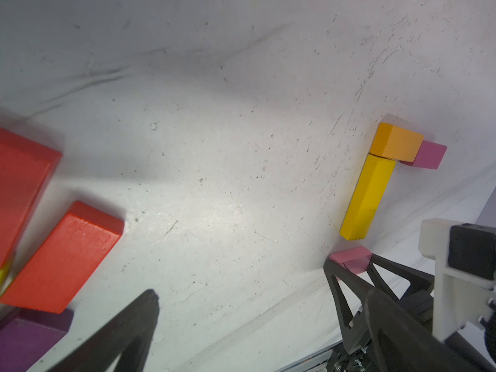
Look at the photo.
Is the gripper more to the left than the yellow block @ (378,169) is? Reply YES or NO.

YES

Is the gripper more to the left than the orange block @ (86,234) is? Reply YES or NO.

NO

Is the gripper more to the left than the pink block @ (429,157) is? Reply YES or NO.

YES

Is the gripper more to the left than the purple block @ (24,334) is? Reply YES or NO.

NO

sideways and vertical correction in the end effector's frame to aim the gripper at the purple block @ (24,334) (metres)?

It's 0.138 m left and 0.038 m down in the gripper's frame.

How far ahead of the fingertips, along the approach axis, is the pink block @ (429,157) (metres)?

0.170 m more.

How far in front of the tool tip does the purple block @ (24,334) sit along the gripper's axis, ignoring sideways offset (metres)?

Around 0.008 m forward.

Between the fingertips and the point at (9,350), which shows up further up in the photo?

In the photo, the fingertips appear further up.

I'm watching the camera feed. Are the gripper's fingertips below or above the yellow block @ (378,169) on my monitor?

In the camera image, the gripper's fingertips are below the yellow block @ (378,169).

